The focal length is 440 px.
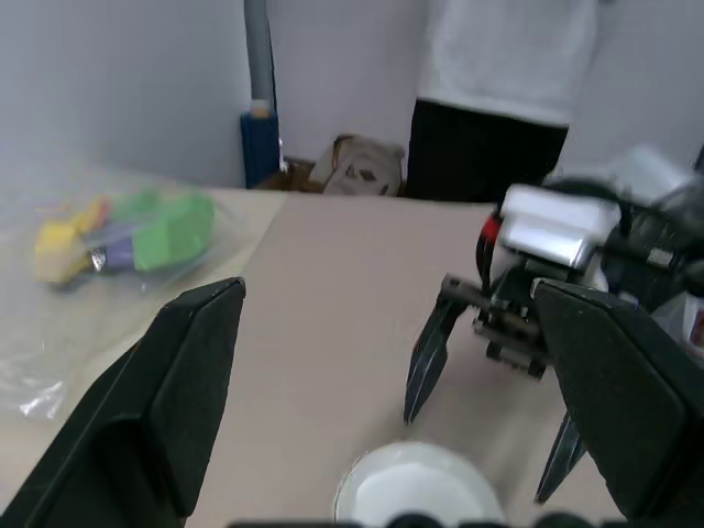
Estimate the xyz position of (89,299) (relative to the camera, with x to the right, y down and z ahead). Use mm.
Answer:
(-269, 36, 441)

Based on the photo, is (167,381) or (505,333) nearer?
(167,381)

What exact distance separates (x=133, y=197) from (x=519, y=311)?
0.45 metres

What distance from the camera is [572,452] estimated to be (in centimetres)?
18.4

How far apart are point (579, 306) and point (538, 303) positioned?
0.02m

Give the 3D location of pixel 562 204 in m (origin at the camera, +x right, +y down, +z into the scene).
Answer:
(0.094, -0.027, 0.194)

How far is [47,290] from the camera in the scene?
44.9 cm

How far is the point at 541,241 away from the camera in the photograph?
19.5cm

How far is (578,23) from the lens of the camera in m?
0.85

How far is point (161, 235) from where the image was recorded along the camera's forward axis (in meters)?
0.47

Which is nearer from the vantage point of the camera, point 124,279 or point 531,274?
point 531,274

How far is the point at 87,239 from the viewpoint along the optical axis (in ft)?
1.56

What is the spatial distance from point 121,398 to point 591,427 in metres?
0.08

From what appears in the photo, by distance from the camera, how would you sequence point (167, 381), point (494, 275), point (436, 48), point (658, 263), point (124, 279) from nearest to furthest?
point (167, 381) < point (658, 263) < point (494, 275) < point (124, 279) < point (436, 48)

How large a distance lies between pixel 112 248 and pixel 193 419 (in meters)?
0.47

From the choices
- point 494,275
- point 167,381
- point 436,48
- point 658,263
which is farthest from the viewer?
point 436,48

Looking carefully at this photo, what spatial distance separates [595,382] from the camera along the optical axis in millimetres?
78

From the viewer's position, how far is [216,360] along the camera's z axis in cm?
8.2

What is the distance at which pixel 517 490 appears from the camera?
0.978 feet

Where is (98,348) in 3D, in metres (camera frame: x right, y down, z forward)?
(-0.228, 0.075, 0.387)

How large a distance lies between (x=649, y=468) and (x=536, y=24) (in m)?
0.99

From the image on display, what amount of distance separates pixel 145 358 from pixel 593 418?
78 millimetres
